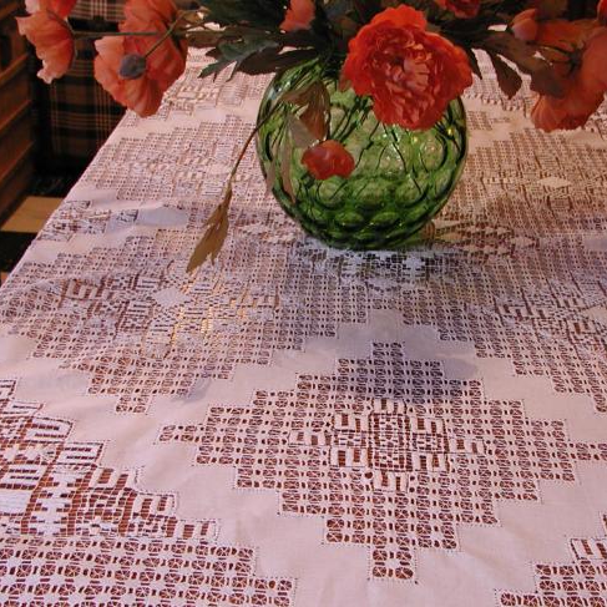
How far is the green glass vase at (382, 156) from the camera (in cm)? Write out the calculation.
Opposite edges: (255, 144), (468, 144)
Physical size ≈ 26.6 cm
Size in the image = 468 - 255 = 213 px
Focal length ≈ 1060 px
Depth = focal length × physical size / size in the image = 1060 × 26.6 / 213 = 132.4 cm
